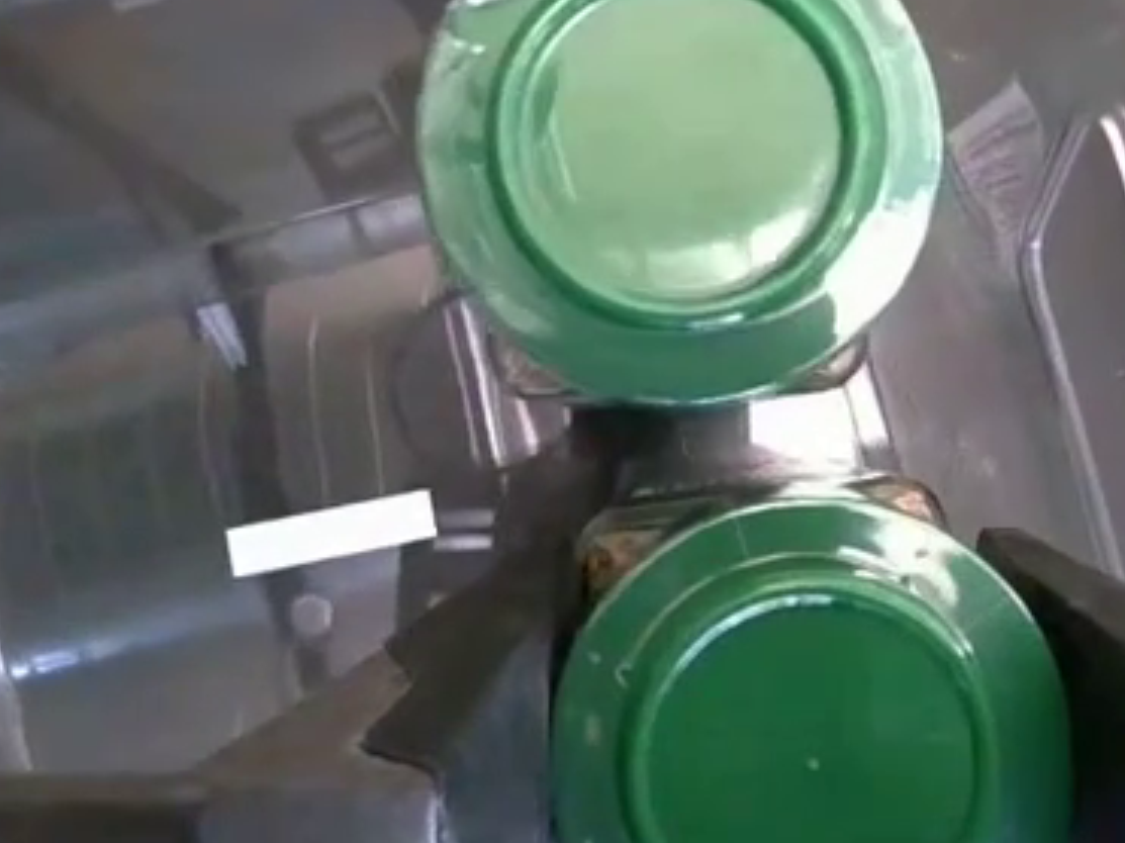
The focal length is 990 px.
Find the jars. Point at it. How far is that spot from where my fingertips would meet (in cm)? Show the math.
Where the fingertips would meet: at (788, 567), depth ≈ 10.9 cm
Jars: at (805, 753), depth ≈ 8.2 cm
Ahead = object depth - fingertip depth = 8.2 - 10.9 = -2.7 cm
Right of the fingertips ≈ -0.1 cm
Down from the fingertips ≈ 1.1 cm
Total distance = sqrt(ahead^2 + right^2 + down^2) = sqrt((-2.7)^2 + (-0.1)^2 + 1.1^2) = 2.9 cm
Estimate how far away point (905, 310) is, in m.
0.213
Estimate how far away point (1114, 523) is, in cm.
21.4
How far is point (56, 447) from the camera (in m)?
0.200
